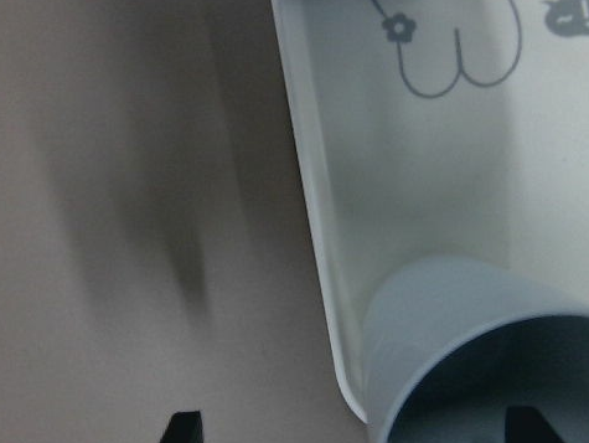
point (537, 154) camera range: 20 centimeters
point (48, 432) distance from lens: 21 centimeters
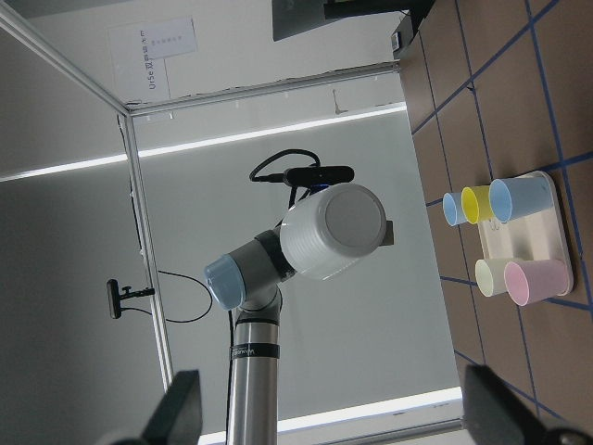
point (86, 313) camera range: 244 centimeters
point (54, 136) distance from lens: 249 centimeters
